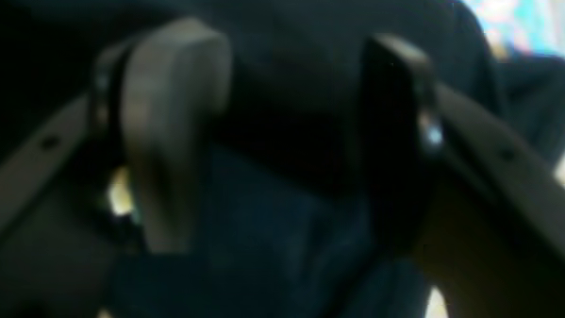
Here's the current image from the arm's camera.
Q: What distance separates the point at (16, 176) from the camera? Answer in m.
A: 0.078 m
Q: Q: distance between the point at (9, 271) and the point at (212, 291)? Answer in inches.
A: 5.1 in
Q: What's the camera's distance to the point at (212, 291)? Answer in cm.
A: 19.3 cm
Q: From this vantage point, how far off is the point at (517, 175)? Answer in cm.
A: 7.6 cm
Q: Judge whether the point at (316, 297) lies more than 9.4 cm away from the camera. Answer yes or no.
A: yes
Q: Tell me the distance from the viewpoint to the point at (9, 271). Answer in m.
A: 0.068 m
